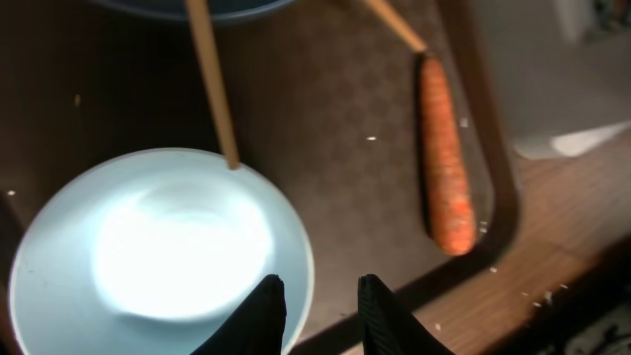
Question: if the hand moves 100 mm straight ahead, does it still fall short of the plate located at column 156, row 240
Answer: No

Question: Tell me how to nudge the arm so it's aiming right at the brown serving tray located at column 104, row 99. Reply in plain English.
Answer: 111 mm to the left and 36 mm up in the end effector's frame.

Question: how far is the plate located at column 156, row 240 off the gripper centerline, left or right? Tell me briefly.
Answer: From here, 88 mm to the left.

Question: how far ahead along the gripper direction is the brown serving tray
Tell me briefly.
Answer: About 96 mm, forward only.

